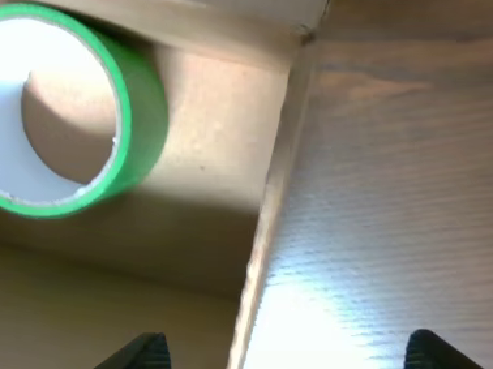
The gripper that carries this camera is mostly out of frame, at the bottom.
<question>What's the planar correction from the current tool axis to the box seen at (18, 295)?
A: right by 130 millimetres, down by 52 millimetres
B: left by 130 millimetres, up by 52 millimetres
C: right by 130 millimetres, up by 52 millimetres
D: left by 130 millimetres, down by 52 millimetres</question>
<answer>D</answer>
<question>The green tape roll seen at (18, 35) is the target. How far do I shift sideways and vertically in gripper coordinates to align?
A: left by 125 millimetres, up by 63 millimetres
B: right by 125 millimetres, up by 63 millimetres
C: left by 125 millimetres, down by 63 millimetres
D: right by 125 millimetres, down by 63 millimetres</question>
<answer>A</answer>
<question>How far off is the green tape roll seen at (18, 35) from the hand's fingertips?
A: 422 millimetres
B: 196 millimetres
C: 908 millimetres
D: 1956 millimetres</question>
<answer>B</answer>
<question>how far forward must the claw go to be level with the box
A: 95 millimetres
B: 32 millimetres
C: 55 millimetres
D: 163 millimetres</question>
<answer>A</answer>
